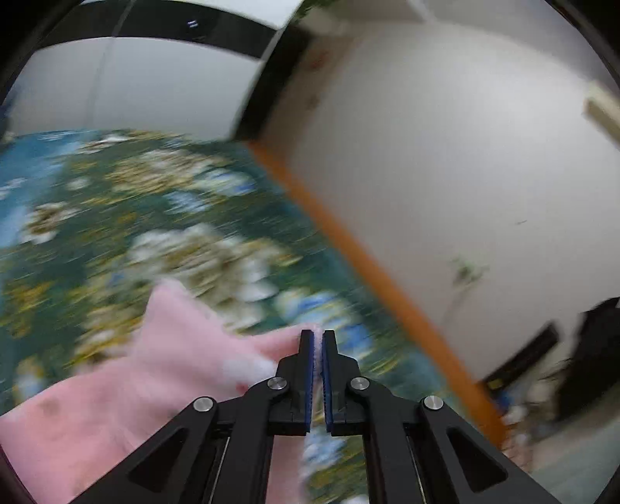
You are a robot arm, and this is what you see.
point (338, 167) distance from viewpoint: 208 cm
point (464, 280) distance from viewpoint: 137 cm
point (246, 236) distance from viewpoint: 53 cm
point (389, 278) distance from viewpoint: 66 cm
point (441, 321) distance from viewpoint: 152 cm
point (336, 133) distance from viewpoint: 204 cm
